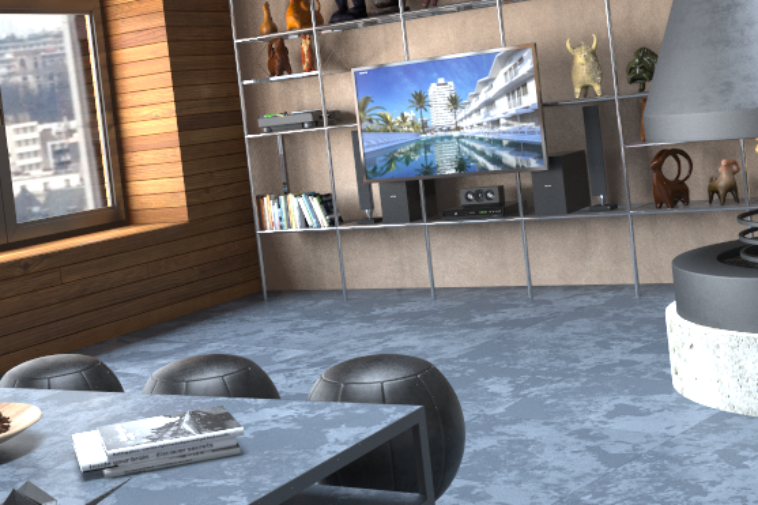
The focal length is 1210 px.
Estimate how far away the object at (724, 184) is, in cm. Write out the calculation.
Endpoints: (725, 158), (725, 204)
True size ≈ 21.9 cm
Size in pixels = 204 − 158 = 46 px
Distance from the camera = focal length × true size / size in pixels = 1210 × 21.9 / 46 = 576.1 cm
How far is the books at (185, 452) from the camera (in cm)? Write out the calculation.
Endpoints: (74, 452), (237, 445)
True size ≈ 32.7 cm
Size in pixels = √((237 − 74)² + (452 − 445)²) = 163 px
Distance from the camera = focal length × true size / size in pixels = 1210 × 32.7 / 163 = 242.7 cm
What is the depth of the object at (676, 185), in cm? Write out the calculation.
Endpoints: (671, 147), (670, 208)
True size ≈ 30.1 cm
Size in pixels = √((671 − 670)² + (208 − 147)²) = 61 px
Distance from the camera = focal length × true size / size in pixels = 1210 × 30.1 / 61 = 597.1 cm
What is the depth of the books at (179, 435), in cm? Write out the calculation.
Endpoints: (103, 446), (239, 423)
True size ≈ 27.4 cm
Size in pixels = √((239 − 103)² + (446 − 423)²) = 138 px
Distance from the camera = focal length × true size / size in pixels = 1210 × 27.4 / 138 = 240.2 cm
